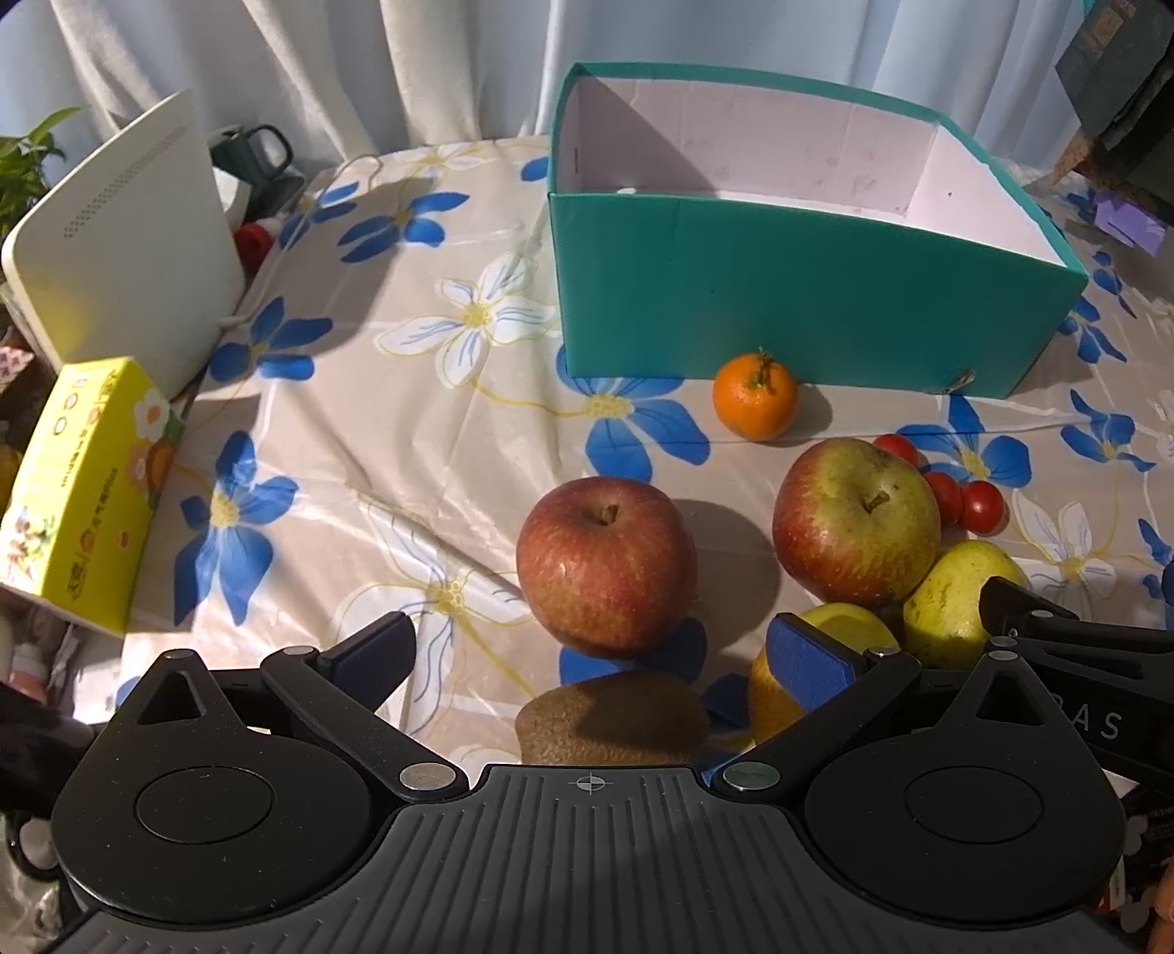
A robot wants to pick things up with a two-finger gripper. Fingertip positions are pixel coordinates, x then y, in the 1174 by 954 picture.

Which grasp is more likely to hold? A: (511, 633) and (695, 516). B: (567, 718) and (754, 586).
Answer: A

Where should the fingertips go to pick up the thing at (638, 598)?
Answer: [[495, 572], [719, 572]]

